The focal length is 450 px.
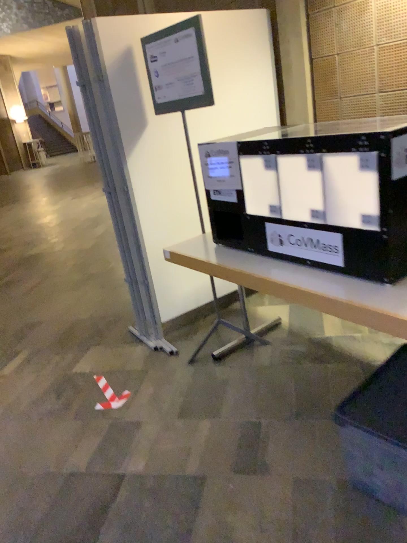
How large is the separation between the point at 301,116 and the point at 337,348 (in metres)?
1.57

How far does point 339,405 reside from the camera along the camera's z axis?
64.6 inches

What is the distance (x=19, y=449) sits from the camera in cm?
222

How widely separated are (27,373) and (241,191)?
191 cm

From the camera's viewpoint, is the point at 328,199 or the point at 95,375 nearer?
the point at 328,199

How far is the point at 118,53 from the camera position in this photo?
94.1 inches

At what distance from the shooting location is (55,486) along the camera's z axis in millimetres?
1950

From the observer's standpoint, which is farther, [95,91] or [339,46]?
[339,46]

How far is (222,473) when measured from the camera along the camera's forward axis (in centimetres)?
186

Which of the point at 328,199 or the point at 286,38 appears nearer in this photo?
the point at 328,199

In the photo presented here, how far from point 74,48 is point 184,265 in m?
1.41

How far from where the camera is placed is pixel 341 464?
1.80 m

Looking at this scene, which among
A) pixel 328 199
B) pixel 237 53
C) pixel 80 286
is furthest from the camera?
pixel 80 286

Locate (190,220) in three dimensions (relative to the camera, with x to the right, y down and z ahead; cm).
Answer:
(-8, -29, 294)

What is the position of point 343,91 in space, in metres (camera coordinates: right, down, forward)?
(0.85, -1.06, 2.72)

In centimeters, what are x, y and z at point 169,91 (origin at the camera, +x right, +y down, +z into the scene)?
(-17, -90, 231)

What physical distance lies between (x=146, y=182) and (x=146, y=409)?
128cm

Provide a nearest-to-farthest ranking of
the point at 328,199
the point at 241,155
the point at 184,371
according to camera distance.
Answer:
the point at 328,199, the point at 241,155, the point at 184,371

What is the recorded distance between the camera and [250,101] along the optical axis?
9.73 feet

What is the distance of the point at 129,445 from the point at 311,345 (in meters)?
1.20

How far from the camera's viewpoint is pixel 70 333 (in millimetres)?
3428

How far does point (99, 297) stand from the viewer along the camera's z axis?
4.08 m

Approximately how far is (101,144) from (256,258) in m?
1.14
